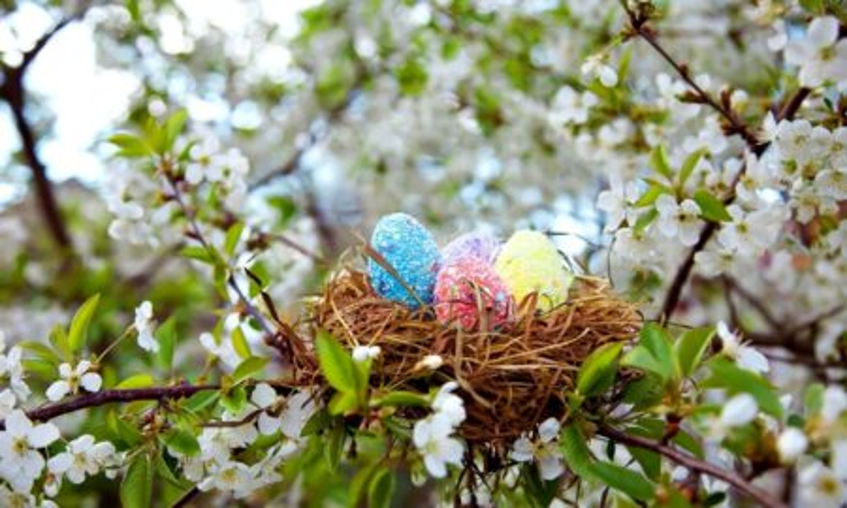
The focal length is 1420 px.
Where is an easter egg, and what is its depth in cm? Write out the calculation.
Pixel: (403, 260)
Opposite edges: (396, 213), (413, 307)
Apparent size = sqrt((413 - 396)^2 + (307 - 213)^2) = 96 px
Actual size: about 4.5 cm
Distance = focal length * actual size / apparent size = 1420 * 4.5 / 96 = 66.6 cm
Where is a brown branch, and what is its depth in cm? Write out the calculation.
Pixel: (209, 249)
Opposite edges: (162, 164), (268, 333)
Apparent size = sqrt((268 - 162)^2 + (333 - 164)^2) = 199 px
Actual size: about 10.4 cm
Distance = focal length * actual size / apparent size = 1420 * 10.4 / 199 = 74.2 cm
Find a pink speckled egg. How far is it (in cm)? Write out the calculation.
Pixel: (471, 294)
Opposite edges: (437, 279), (511, 315)
Apparent size = sqrt((511 - 437)^2 + (315 - 279)^2) = 82 px
Actual size: about 3.6 cm
Distance = focal length * actual size / apparent size = 1420 * 3.6 / 82 = 62.3 cm
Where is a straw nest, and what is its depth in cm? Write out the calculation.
Pixel: (484, 356)
Opposite edges: (303, 349), (631, 337)
Apparent size = sqrt((631 - 303)^2 + (349 - 337)^2) = 328 px
Actual size: about 13.6 cm
Distance = focal length * actual size / apparent size = 1420 * 13.6 / 328 = 58.9 cm
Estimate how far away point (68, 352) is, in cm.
60.9
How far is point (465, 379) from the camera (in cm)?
56.7
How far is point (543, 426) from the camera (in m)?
0.560
